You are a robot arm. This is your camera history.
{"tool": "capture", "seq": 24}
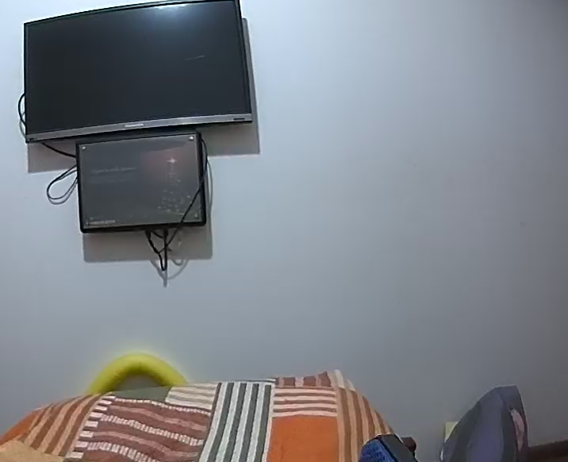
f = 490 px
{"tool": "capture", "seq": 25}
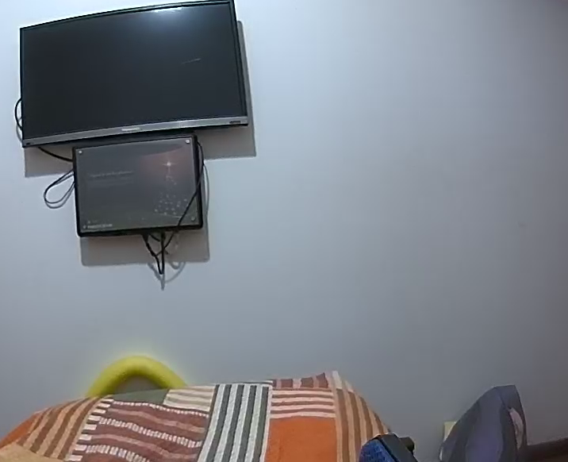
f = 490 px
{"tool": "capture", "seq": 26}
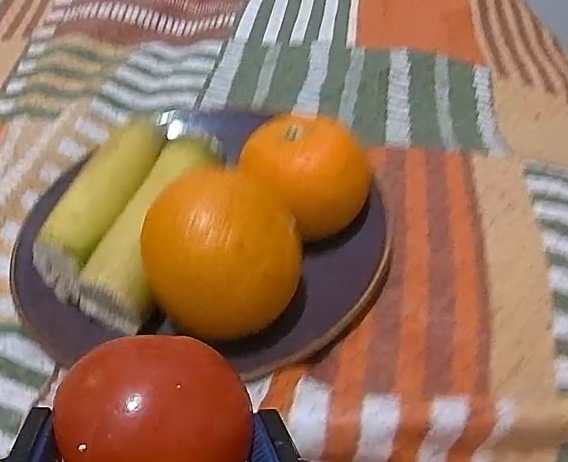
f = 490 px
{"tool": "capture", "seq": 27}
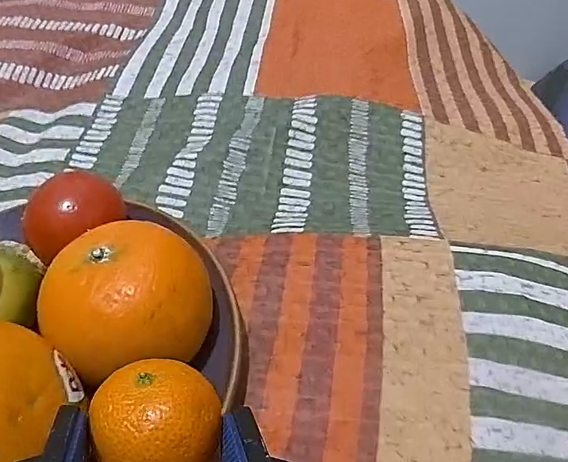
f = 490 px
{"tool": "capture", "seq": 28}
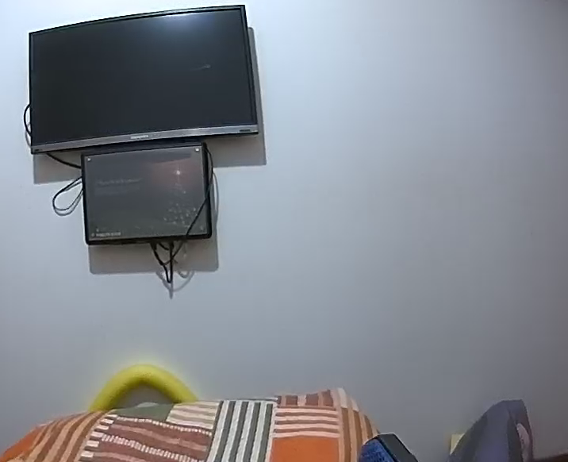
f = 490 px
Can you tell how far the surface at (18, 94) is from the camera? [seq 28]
149 cm

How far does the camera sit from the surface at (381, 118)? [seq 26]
34 cm

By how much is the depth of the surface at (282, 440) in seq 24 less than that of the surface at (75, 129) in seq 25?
69 cm

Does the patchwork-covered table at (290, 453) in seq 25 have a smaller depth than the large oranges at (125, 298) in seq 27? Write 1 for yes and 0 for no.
0

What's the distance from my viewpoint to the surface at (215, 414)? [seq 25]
81 cm

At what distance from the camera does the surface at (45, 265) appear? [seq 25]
148 cm

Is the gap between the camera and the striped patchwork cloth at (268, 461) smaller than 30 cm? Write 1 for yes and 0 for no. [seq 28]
0

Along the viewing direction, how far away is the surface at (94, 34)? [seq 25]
144 cm

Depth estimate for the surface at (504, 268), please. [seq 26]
22 cm

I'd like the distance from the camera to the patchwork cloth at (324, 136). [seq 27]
30 cm

